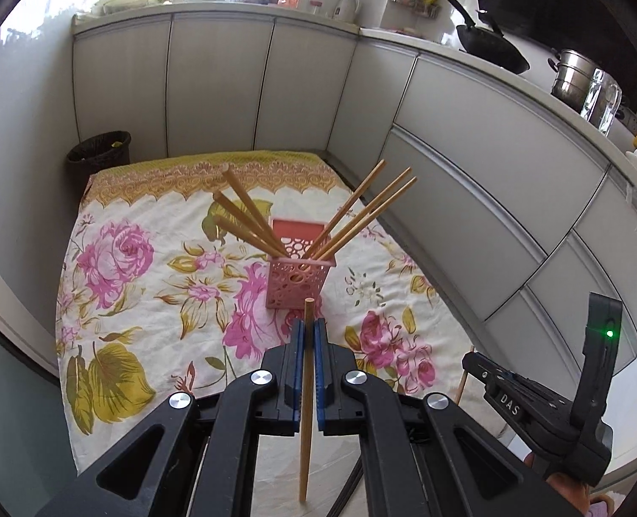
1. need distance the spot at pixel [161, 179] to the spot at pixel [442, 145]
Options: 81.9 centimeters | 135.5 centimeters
81.9 centimeters
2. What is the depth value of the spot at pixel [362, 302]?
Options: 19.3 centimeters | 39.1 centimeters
39.1 centimeters
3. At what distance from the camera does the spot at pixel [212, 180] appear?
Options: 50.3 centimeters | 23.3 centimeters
50.3 centimeters
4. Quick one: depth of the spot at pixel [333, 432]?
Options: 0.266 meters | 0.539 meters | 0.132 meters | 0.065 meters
0.065 meters
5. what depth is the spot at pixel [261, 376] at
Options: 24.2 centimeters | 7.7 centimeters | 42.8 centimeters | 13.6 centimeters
7.7 centimeters
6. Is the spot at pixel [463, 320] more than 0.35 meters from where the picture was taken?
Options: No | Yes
Yes
